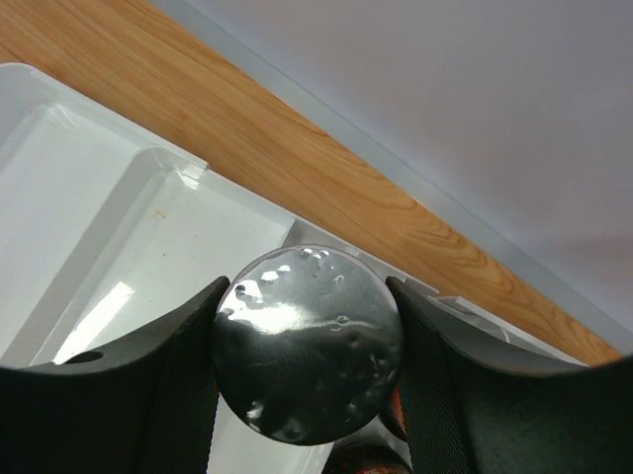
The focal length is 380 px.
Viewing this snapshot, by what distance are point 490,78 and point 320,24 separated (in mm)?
109

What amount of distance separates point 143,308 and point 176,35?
0.203m

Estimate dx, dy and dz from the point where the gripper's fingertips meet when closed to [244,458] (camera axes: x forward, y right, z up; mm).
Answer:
(-52, -16, -37)

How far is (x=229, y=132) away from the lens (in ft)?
0.918

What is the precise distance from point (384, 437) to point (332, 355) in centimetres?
2.2

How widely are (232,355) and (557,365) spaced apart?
0.211 ft

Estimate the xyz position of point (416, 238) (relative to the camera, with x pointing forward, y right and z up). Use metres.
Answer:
(0.289, 0.079, -0.002)

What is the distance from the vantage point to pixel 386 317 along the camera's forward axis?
9.7cm

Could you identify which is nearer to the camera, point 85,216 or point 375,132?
point 85,216

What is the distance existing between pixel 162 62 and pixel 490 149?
23.9 centimetres

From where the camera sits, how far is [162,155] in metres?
0.239

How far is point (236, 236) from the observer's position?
0.263 m

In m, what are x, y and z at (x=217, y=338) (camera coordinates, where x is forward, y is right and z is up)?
(0.087, -0.022, -0.023)

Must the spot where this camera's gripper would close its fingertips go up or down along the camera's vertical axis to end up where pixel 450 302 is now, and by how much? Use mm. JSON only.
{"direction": "down", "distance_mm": 24}

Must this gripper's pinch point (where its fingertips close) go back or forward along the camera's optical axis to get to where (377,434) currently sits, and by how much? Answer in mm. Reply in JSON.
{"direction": "back", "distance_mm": 56}

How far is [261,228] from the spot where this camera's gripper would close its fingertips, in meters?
0.124

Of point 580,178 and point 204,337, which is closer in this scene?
point 204,337

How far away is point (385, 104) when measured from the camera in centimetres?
26.8

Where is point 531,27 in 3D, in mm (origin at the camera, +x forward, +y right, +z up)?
(165, 96, 91)

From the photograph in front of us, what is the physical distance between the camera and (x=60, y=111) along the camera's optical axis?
0.852ft

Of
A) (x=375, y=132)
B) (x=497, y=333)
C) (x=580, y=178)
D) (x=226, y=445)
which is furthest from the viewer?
(x=375, y=132)

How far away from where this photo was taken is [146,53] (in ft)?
0.919

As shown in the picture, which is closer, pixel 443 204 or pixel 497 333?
pixel 497 333

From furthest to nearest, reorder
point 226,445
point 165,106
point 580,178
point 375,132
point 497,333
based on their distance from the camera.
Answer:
point 375,132 > point 165,106 > point 497,333 > point 580,178 > point 226,445

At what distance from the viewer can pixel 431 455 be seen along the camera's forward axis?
5.9 cm

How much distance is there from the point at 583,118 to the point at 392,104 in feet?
0.376

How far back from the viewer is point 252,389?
96 millimetres
